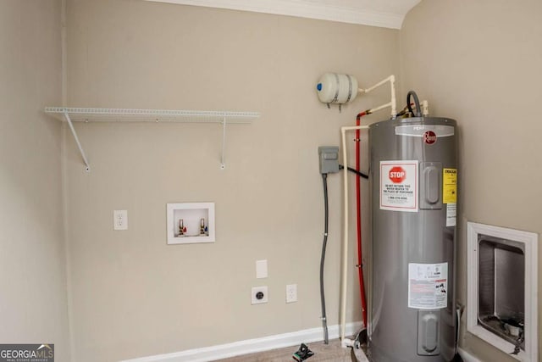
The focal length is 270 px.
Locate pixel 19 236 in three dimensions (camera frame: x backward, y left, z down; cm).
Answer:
(-122, 115, 26)

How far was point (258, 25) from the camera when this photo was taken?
184 cm

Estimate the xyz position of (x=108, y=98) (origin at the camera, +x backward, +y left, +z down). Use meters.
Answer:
(-1.64, 1.00, -0.51)

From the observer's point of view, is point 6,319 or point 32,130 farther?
point 32,130

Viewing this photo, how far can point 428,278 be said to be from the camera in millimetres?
1482

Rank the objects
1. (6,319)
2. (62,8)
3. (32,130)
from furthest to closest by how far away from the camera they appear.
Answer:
1. (62,8)
2. (32,130)
3. (6,319)

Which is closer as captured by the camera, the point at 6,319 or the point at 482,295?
the point at 6,319

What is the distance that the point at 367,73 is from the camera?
204 cm

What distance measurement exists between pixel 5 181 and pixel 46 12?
0.97m

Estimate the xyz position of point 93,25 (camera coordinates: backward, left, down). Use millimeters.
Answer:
(-1616, 1079, -943)

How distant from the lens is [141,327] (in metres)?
1.69

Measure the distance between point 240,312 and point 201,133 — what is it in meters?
1.25

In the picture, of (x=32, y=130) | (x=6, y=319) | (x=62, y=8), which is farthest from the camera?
(x=62, y=8)

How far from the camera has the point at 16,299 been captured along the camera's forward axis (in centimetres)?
119

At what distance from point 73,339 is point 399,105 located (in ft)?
8.99

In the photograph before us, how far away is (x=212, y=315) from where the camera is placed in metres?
1.79

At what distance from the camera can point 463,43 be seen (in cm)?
159

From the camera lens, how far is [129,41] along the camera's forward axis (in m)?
1.66

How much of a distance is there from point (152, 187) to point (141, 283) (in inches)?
24.2

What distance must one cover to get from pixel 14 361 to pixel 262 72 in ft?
6.62

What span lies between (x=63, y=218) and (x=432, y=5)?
273cm

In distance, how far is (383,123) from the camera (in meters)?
1.55

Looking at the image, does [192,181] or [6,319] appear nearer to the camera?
[6,319]
